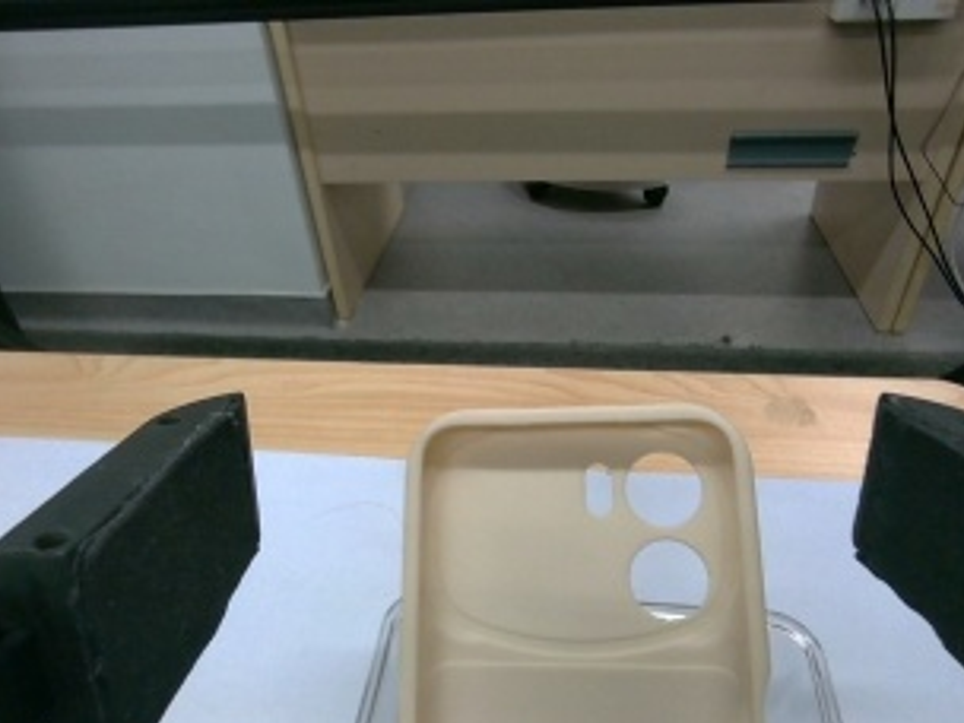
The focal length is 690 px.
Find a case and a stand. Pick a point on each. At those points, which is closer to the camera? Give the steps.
Case: pixel (578, 591), depth: about 16.2 cm
Stand: pixel (794, 667), depth: about 22.2 cm
Compare the depths: 16.2 < 22.2
Closer to the camera: case
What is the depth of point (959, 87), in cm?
110.7
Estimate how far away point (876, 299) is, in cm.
144.4
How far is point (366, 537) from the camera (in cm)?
27.7
